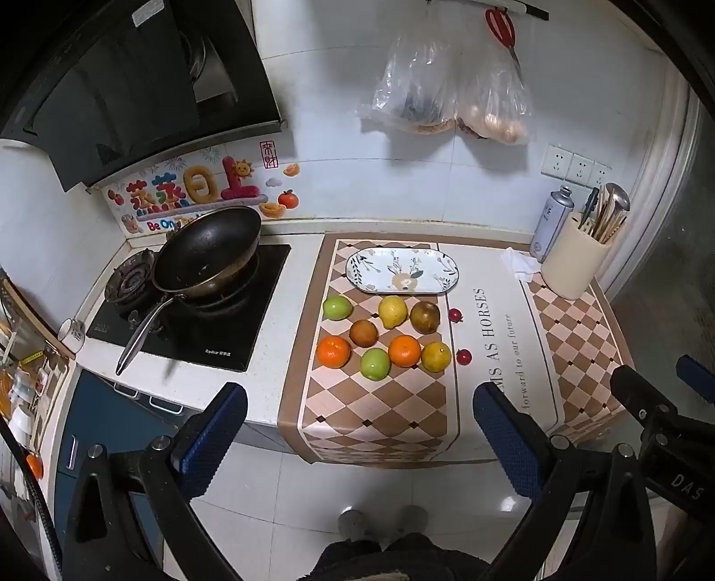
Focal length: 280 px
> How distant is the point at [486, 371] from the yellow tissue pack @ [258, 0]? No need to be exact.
Not in frame
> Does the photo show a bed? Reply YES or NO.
NO
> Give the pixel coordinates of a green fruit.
[337, 307]
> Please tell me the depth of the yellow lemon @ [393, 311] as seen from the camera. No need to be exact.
Approx. 0.54 metres
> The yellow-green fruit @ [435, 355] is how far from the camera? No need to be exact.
Approx. 0.47 metres
